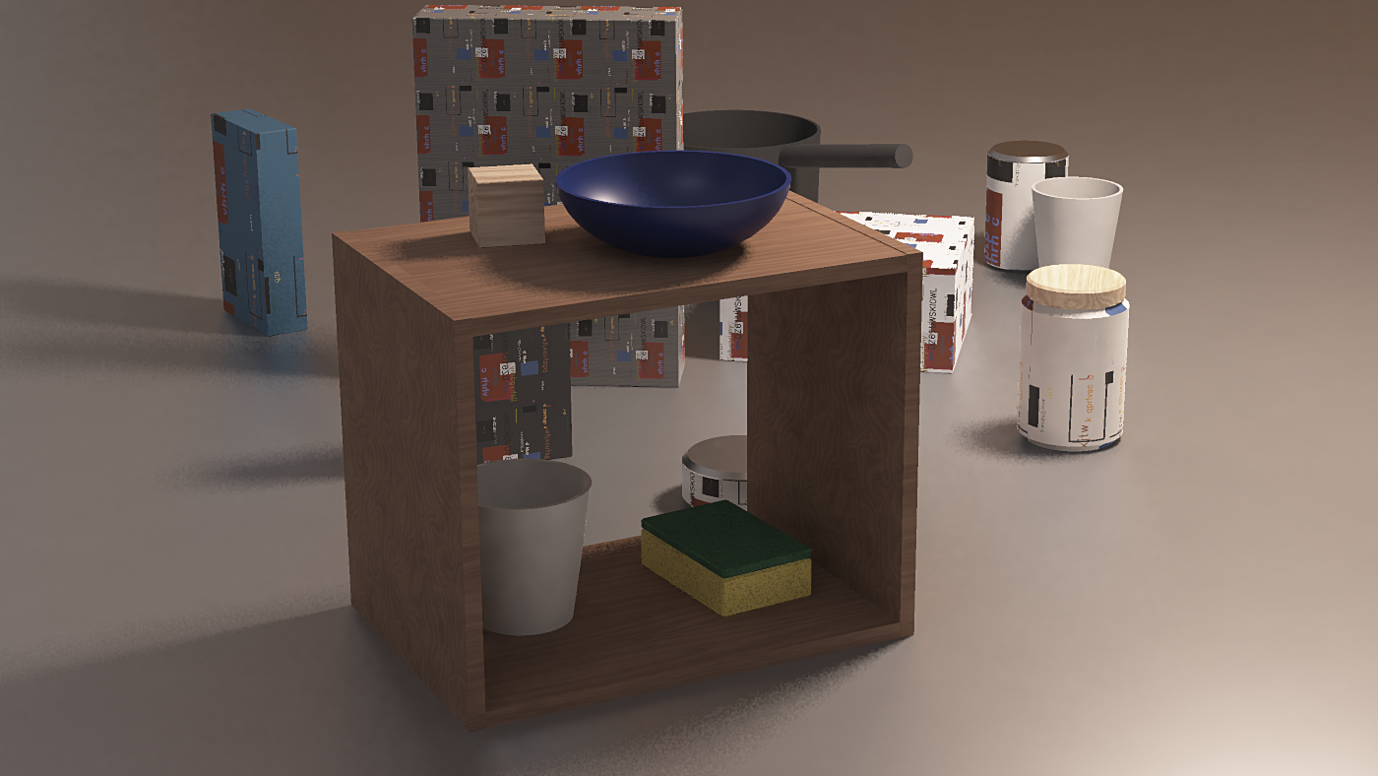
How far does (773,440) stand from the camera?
1.713m

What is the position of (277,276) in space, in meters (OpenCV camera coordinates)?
(-0.350, -0.095, 2.182)

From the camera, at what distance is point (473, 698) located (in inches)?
57.87

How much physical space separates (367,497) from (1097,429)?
59.6 centimetres

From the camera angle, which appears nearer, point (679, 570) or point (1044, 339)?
point (679, 570)

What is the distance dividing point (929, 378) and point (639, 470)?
31.0 centimetres

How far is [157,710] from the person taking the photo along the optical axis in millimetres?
1505

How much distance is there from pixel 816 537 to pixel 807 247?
0.232 meters

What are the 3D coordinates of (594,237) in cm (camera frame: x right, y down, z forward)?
(-5.8, -9.1, 155.7)

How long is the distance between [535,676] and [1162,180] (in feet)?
4.473

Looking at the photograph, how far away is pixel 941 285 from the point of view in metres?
2.064

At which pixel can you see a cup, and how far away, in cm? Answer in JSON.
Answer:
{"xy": [531, 543], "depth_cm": 154.8}

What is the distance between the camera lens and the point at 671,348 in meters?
2.047

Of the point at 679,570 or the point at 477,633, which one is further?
the point at 679,570

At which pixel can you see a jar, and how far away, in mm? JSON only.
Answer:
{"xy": [1073, 357], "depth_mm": 1882}

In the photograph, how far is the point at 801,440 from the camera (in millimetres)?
1676

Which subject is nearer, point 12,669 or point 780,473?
point 12,669

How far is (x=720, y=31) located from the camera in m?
3.491

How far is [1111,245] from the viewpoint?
2282 mm
